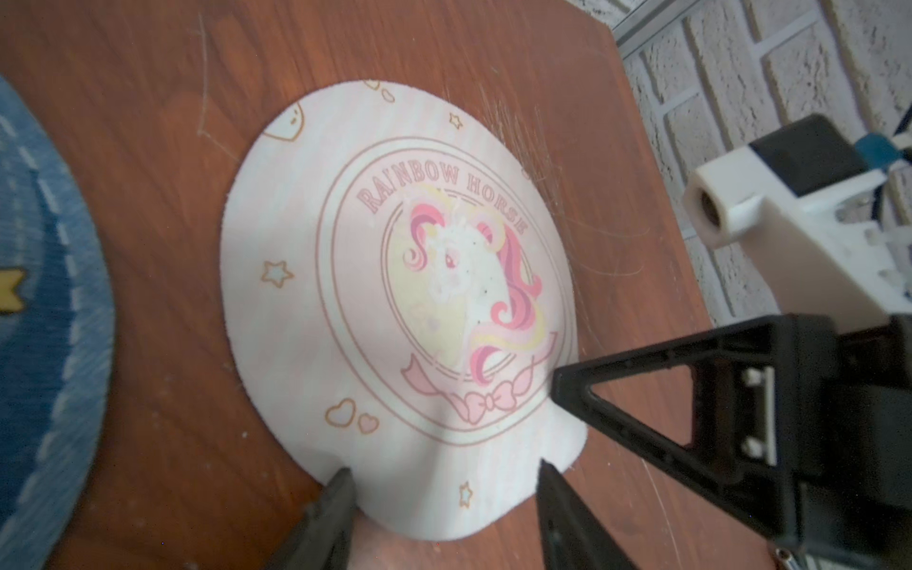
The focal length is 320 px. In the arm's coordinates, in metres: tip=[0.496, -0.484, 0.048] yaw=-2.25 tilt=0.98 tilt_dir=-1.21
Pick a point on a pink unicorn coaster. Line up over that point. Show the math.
Pink unicorn coaster: pixel (397, 289)
Spot straight below the gripper: (409, 461)
Error right in the image ≈ -0.009 m
Error up in the image ≈ 0.057 m
Image right, in the arm's axes = (cos(yaw), sin(yaw)) = (cos(-2.25), sin(-2.25)) = (-0.628, -0.778)
Image up, in the arm's axes = (-sin(yaw), cos(yaw)) = (0.778, -0.628)
Move = error right × image right + error up × image up = -0.009 × (-0.628, -0.778) + 0.057 × (0.778, -0.628) = (0.050, -0.029) m
Target = tip + move = (0.496, -0.484) + (0.050, -0.029) = (0.546, -0.513) m
Distance to move = √(0.050² + (-0.029)²) = 0.058 m
Lined up before moving (within 0.02 m)? 0.058 ≥ 0.02, so no
